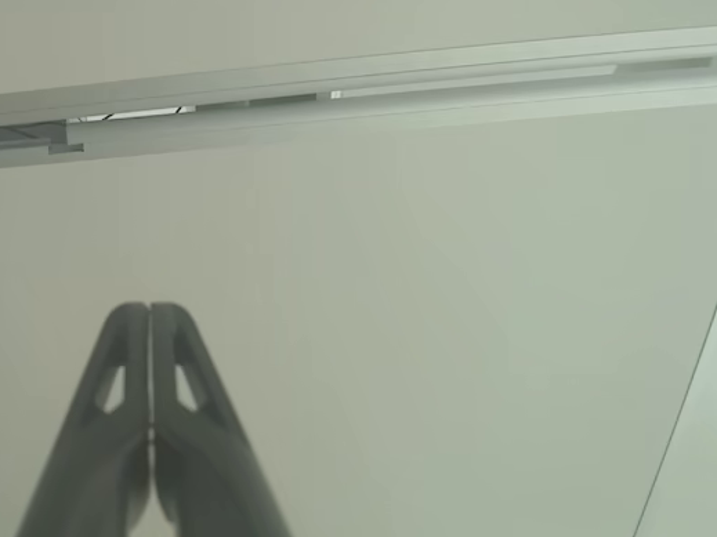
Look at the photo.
(1) depth from camera for the surface at [347, 475]
In m, please. Return JSON.
Solution: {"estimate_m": 0.918}
(2) What is the distance between the camera and the surface at [659, 153] (m)? Return JSON.
Solution: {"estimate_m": 0.822}
(3) Work out whether the surface at [669, 134] or the surface at [84, 225] is the more distant one. Return JSON.
Solution: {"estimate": "surface at [669, 134]"}
(4) How far does the surface at [332, 227] sit from the surface at [659, 153] (m)? Return JSON.
Solution: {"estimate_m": 0.351}
(5) I'm wondering how far the surface at [567, 474] is from the surface at [122, 137]. In m, please. Return JSON.
Solution: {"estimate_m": 0.757}
(6) If I'm looking through this camera, how far away is the surface at [332, 227] (m)? Return JSON.
Solution: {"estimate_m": 0.745}
(7) depth check: the surface at [567, 474] vs the surface at [122, 137], which is farther
Return JSON.
Solution: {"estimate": "surface at [567, 474]"}
